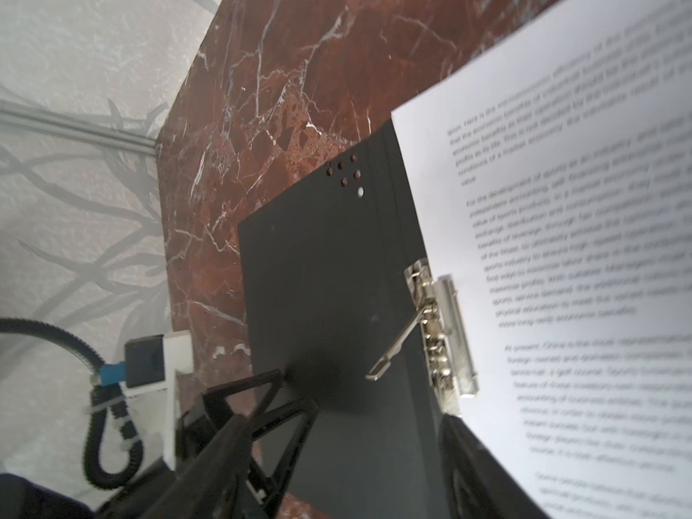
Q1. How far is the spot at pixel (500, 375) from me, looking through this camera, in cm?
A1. approx. 17.4 cm

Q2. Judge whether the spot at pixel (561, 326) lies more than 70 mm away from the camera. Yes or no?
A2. yes

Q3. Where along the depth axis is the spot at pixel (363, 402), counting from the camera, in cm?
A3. approx. 24.9 cm

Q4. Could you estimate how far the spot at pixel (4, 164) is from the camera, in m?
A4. approx. 0.547 m

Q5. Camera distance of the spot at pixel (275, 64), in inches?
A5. approx. 13.3 in

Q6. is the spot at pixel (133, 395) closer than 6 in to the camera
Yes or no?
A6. no

